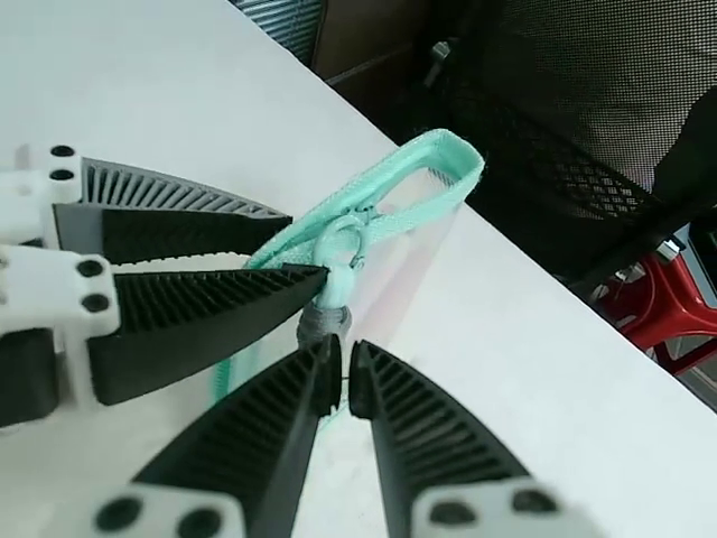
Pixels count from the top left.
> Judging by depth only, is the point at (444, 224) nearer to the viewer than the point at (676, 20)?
Yes.
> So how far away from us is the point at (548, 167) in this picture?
73.2 centimetres.
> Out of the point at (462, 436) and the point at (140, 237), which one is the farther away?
The point at (140, 237).
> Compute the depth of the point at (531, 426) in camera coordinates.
41.6 centimetres.
